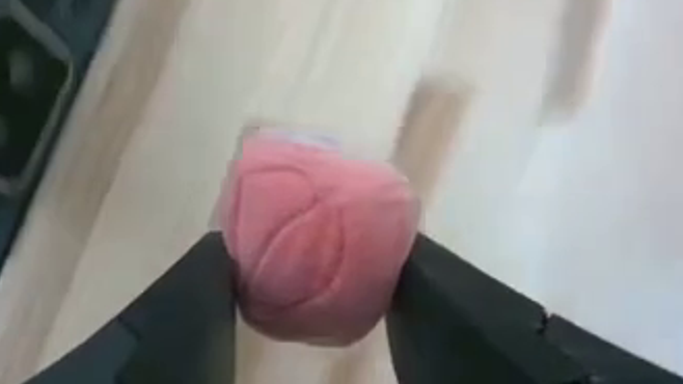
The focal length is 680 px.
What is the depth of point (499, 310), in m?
0.07
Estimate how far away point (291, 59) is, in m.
0.20
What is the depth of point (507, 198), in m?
0.18
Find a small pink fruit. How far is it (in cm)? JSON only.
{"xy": [316, 239], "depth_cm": 8.9}
